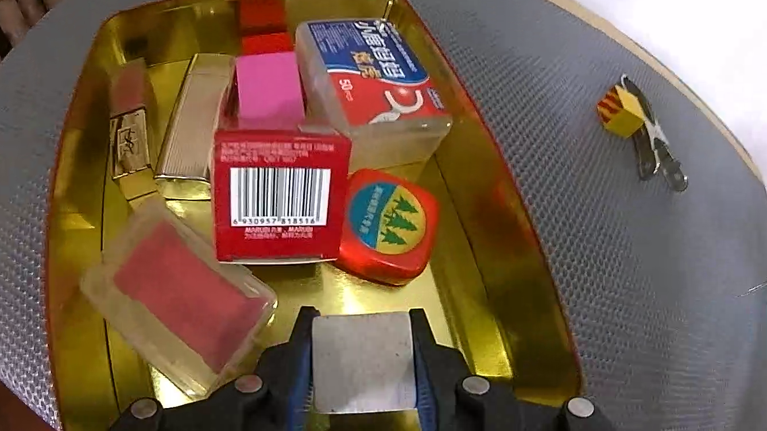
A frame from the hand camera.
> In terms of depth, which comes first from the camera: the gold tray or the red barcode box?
the red barcode box
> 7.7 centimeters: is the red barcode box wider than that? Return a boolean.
false
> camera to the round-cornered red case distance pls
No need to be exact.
15 centimeters
